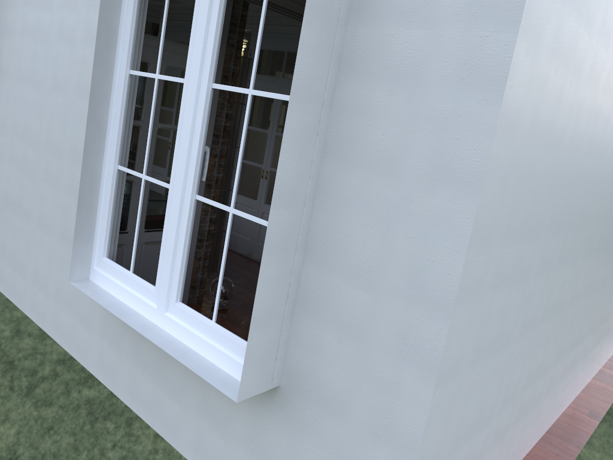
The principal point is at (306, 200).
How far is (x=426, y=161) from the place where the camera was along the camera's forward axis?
1925mm

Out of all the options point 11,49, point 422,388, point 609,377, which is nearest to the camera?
point 422,388

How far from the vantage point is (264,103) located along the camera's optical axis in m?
6.48

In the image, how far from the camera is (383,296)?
6.72 ft

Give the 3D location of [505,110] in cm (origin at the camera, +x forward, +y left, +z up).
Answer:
(179, -67, 30)

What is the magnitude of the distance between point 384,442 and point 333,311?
531mm

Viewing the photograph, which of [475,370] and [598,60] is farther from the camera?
[598,60]

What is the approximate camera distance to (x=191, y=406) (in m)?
2.82

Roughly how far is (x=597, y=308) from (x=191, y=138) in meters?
3.44

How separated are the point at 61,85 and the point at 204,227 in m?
1.69

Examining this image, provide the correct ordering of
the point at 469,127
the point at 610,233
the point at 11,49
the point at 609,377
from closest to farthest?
the point at 469,127
the point at 610,233
the point at 11,49
the point at 609,377

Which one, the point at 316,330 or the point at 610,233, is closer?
the point at 316,330

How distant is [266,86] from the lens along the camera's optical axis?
6.44m

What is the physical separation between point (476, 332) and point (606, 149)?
1646 mm

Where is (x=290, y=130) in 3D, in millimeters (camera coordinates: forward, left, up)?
(2047, 61, 271)

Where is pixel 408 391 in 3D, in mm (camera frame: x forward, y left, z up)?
(1982, -382, -714)

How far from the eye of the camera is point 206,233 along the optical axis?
4.82m

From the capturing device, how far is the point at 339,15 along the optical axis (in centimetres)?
210

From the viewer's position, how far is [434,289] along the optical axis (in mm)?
1909

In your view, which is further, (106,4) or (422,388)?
(106,4)

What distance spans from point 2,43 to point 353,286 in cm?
390

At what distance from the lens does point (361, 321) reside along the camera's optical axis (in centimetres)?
211

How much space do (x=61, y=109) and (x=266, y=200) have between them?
3.08 m
